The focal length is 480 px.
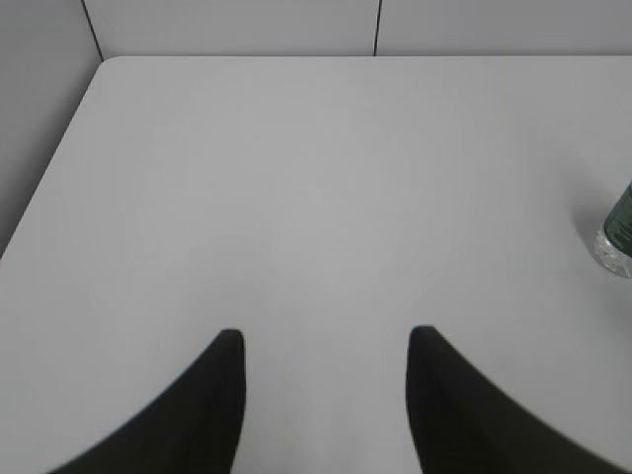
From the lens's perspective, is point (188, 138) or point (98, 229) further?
point (188, 138)

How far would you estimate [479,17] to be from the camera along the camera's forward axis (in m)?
0.706

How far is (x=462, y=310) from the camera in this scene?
42.9 cm

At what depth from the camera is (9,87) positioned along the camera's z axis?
53.0cm

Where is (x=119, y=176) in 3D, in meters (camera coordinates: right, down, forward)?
(-0.220, -0.050, 0.547)

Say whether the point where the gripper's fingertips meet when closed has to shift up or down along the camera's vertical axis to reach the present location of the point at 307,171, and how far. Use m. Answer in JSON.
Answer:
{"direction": "up", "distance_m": 0.092}

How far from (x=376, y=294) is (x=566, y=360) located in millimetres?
161

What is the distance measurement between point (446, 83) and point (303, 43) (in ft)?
0.723

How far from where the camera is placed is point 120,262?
1.524 feet

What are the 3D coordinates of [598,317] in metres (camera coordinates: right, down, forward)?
(0.245, 0.084, 0.426)

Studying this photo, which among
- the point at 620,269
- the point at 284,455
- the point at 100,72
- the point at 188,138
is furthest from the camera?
the point at 100,72

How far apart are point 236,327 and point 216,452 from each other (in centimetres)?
33.2

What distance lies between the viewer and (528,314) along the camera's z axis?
426mm

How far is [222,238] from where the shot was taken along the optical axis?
0.485 metres

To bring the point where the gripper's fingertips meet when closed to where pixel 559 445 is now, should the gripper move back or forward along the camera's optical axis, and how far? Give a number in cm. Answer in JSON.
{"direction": "back", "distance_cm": 4.8}

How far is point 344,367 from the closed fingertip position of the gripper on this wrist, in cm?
28.4

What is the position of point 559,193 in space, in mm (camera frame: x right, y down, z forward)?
(264, -30, 532)

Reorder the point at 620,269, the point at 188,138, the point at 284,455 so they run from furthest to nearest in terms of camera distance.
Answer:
the point at 188,138
the point at 620,269
the point at 284,455

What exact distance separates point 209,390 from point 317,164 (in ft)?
1.593

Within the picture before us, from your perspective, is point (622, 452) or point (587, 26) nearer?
point (622, 452)

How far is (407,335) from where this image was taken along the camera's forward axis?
41.2cm

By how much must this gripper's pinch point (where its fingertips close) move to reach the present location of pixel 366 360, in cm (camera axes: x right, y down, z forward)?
(3.9, 7.8, 27.6)

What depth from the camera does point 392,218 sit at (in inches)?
19.87

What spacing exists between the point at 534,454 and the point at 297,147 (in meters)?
0.533

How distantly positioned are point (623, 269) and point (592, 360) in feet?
0.351

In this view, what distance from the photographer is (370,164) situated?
22.22 inches

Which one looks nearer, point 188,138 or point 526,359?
point 526,359
